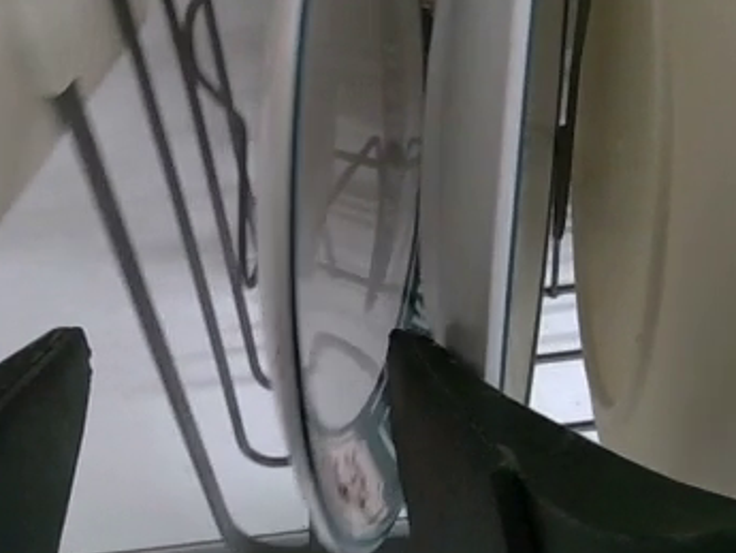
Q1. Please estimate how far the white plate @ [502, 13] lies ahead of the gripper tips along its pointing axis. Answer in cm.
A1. Approximately 2.5 centimeters.

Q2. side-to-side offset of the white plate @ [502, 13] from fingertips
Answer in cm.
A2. 4.2 centimeters right, roughly.

